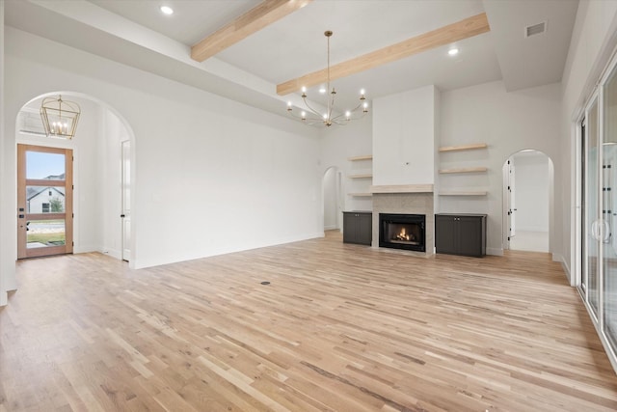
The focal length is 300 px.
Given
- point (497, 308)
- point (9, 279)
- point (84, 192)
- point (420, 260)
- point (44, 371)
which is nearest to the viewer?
point (44, 371)

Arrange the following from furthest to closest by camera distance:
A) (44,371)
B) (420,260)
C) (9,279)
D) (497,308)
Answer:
(420,260), (9,279), (497,308), (44,371)

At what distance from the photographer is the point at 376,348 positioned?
98.0 inches

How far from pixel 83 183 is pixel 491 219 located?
974 cm

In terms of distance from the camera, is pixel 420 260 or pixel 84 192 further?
pixel 84 192

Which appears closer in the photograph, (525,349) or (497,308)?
(525,349)

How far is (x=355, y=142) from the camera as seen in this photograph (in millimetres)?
9125

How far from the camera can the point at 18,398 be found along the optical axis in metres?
1.90

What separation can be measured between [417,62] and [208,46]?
3782 millimetres

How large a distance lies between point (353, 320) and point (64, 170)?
7.73 m

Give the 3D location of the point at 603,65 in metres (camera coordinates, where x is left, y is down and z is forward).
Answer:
(-2.56, -1.22, 2.58)

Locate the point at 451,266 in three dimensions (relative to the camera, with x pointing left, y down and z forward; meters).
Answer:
(-2.65, 1.12, 5.48)

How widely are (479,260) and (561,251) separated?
143cm

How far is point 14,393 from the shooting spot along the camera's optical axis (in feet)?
6.42

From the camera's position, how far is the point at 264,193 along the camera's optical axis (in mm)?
8031

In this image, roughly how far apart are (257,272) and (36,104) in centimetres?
626

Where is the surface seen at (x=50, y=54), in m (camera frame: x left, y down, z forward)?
(3.86, -2.27, 4.45)

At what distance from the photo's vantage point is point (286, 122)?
870 cm

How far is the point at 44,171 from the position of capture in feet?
22.2

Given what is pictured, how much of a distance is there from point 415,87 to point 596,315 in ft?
18.0

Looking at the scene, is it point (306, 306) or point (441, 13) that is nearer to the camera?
point (306, 306)

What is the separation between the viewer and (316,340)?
2662mm

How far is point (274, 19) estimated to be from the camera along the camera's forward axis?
4074mm
